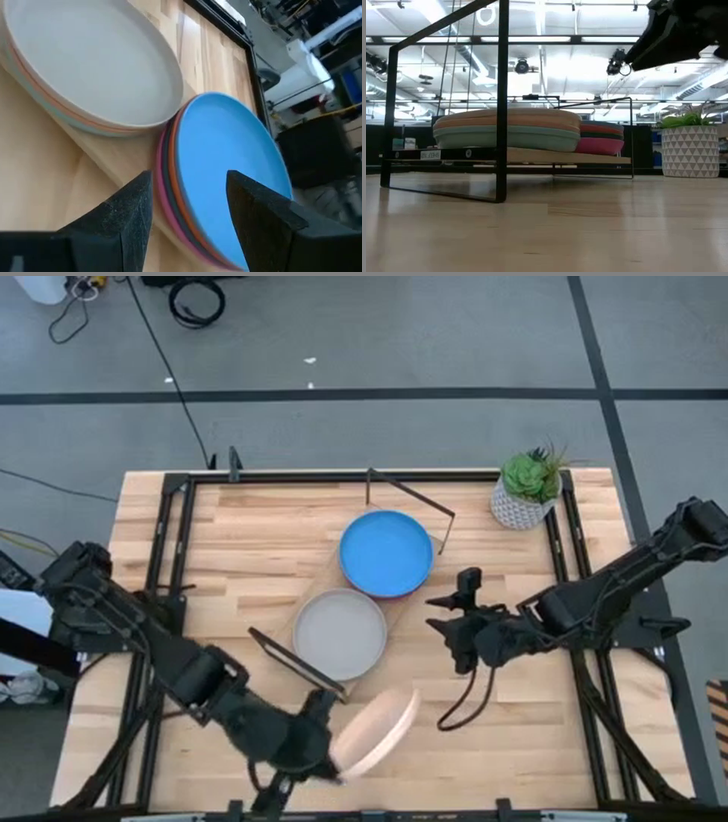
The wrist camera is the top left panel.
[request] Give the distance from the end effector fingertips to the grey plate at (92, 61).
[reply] About 7.9 inches
